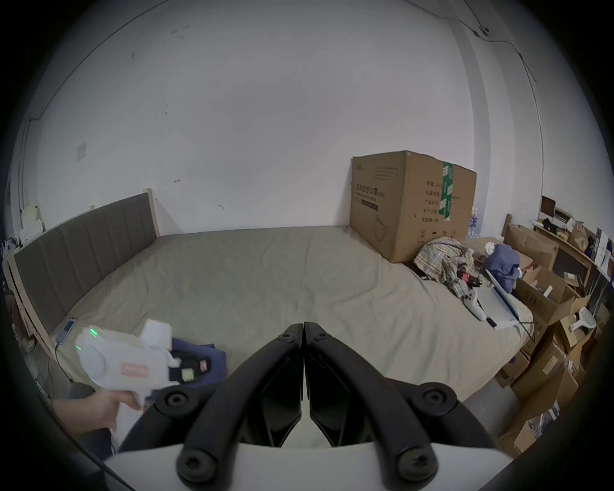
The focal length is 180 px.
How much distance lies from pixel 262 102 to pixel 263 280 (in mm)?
1121

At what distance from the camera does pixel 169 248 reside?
2.959 ft

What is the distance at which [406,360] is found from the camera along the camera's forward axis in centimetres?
32.6

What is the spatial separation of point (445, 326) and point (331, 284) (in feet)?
1.344

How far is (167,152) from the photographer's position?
946mm

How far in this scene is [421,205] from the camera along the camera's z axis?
2.243 ft

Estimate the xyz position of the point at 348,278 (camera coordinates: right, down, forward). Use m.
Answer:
(0.153, 0.121, 0.662)

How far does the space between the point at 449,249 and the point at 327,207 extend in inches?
33.51

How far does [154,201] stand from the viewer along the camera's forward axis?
3.466 feet

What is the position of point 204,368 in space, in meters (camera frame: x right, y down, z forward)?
(-0.193, 0.231, 0.255)

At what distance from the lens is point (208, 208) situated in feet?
3.805

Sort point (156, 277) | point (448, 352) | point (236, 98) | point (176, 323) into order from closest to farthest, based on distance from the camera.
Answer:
point (448, 352) → point (176, 323) → point (156, 277) → point (236, 98)

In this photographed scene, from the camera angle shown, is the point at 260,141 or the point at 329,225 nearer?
the point at 260,141

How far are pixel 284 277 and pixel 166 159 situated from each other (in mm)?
1237

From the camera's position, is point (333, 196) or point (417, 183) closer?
point (417, 183)

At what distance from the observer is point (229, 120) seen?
95.1 cm

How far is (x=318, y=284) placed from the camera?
24.74 inches

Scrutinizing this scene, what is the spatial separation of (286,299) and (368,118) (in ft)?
4.222

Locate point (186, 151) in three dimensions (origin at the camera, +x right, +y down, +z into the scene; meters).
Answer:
(-0.845, -0.664, 0.977)

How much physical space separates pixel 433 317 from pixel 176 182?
1613 mm

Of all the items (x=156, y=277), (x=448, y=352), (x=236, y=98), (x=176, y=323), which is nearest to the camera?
(x=448, y=352)

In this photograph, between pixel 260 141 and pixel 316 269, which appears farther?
pixel 260 141

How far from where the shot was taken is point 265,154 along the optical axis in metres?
1.082
